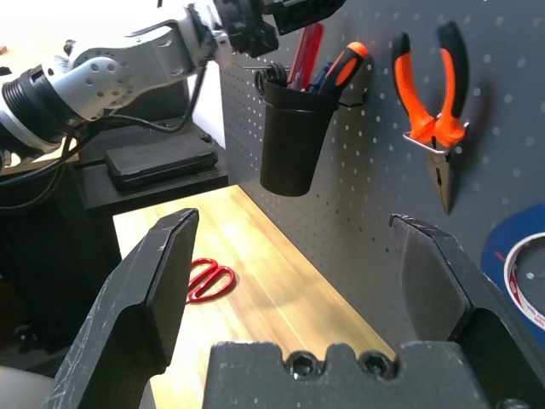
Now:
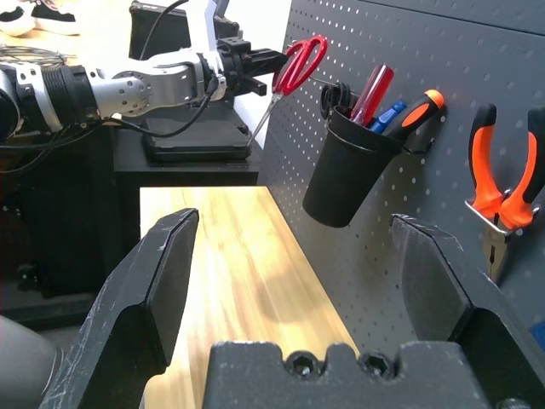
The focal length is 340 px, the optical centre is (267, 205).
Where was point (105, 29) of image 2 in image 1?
hidden
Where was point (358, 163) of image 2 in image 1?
[300, 127]
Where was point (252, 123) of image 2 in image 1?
[214, 131]
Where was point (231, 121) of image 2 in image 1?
[193, 134]
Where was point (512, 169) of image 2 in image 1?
[438, 94]
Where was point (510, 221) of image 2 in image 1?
[446, 139]
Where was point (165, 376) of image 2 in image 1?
[173, 384]
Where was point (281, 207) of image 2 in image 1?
[255, 200]
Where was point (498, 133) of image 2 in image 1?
[417, 61]
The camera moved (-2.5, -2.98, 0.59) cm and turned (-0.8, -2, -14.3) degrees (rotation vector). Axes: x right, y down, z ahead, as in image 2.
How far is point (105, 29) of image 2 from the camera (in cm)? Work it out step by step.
Same point in image 1: hidden, so can't triangulate
Depth ≈ 140.3 cm
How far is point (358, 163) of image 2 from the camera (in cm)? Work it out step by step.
Same point in image 1: (300, 127)
Lens distortion: small
Without the rotation = (300, 127) rotated by (0.8, 2, 14.3) degrees = (331, 134)
Parallax in y = 134 − 163 = -29 px
Pixels from centre = 134 − 205 = -71 px
Depth = (focal length × move down − pixels from centre × move ahead) ÷ parallax = (340 × (-2.98) − (-71) × 0.59) ÷ (-29) = (-1013.2 − (-41.89)) ÷ (-29) = -971.31 ÷ (-29) = 33.5 cm
